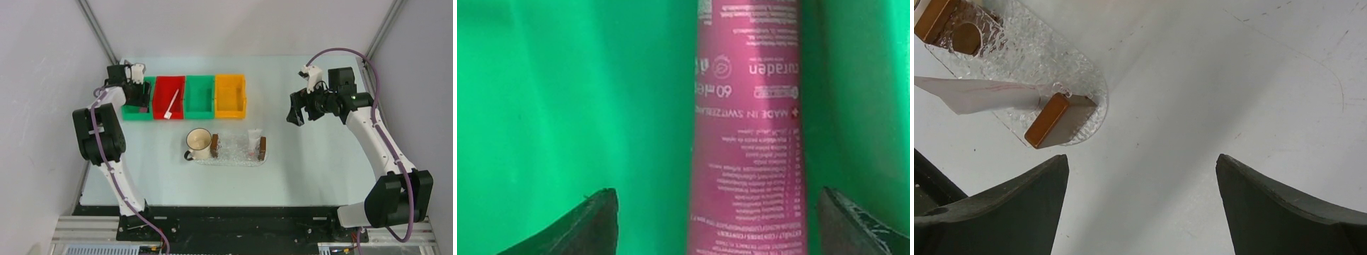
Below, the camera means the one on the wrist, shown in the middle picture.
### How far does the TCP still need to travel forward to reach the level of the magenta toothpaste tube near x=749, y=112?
1.3 cm

